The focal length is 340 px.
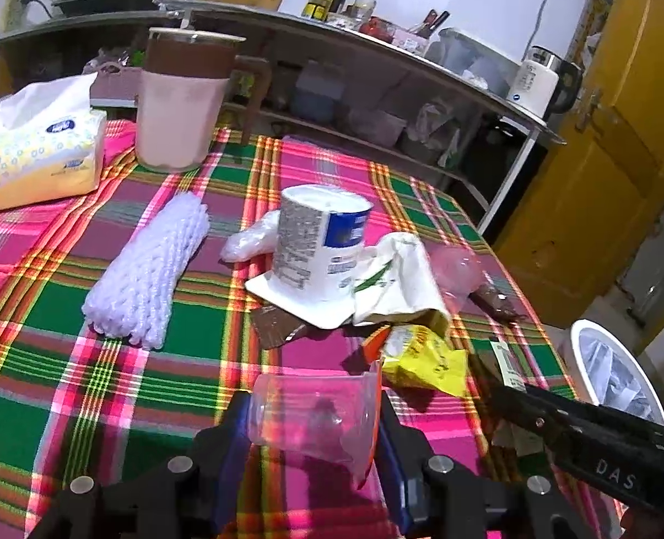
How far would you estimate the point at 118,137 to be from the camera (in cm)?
32.3

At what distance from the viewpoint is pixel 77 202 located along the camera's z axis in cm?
20.7

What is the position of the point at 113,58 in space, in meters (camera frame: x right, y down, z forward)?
(-0.589, -0.624, 0.665)

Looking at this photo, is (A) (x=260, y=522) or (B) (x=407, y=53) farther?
(B) (x=407, y=53)

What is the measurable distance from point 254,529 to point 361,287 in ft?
0.478

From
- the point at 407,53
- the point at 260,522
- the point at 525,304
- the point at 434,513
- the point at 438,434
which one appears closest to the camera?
the point at 434,513

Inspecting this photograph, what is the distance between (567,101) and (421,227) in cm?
80.7

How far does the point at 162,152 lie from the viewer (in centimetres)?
27.1

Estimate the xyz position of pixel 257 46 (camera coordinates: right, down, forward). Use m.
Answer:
(-0.229, -0.753, 0.933)

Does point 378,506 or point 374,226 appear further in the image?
point 374,226

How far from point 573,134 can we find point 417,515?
3.967 ft

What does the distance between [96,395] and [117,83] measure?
93.9 cm

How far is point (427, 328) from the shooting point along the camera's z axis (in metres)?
0.179

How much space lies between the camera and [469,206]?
45.75 inches

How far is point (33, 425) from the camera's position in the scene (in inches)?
3.49

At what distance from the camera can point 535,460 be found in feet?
0.537

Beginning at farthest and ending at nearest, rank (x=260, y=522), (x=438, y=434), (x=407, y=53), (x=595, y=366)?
1. (x=407, y=53)
2. (x=595, y=366)
3. (x=438, y=434)
4. (x=260, y=522)

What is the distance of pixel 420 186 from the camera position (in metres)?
0.460

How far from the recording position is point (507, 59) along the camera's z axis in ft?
2.823

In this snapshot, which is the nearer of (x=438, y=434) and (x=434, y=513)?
(x=434, y=513)

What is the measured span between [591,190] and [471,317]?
1165mm

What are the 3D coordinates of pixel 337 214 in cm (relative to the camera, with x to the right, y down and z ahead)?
(0.3, -2.7, 16.5)

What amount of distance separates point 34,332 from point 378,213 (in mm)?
312
